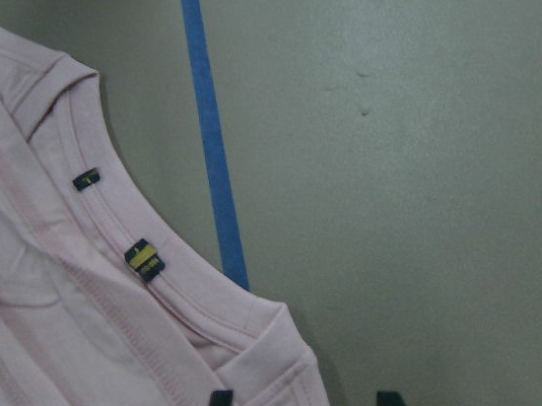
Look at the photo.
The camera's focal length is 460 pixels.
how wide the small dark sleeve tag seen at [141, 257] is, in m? 0.016
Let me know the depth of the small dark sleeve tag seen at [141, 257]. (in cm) 20.2
